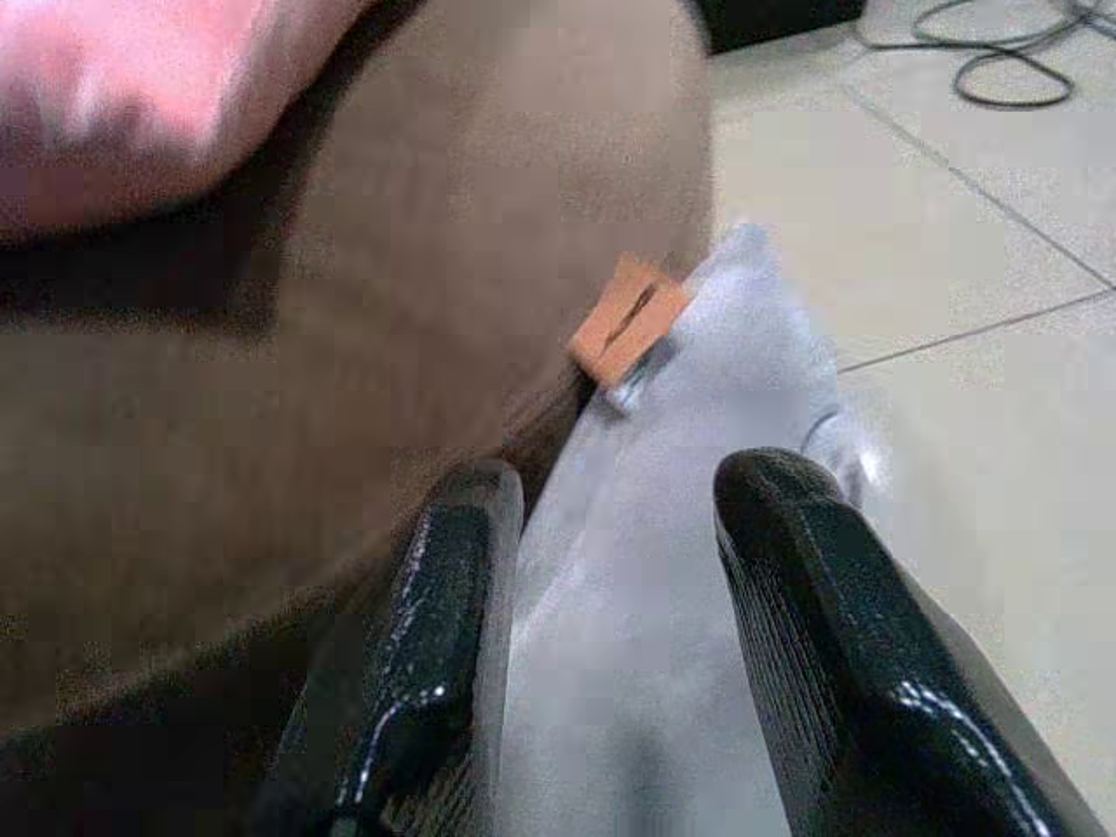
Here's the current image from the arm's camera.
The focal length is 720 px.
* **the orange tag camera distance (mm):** 272
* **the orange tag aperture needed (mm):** 48
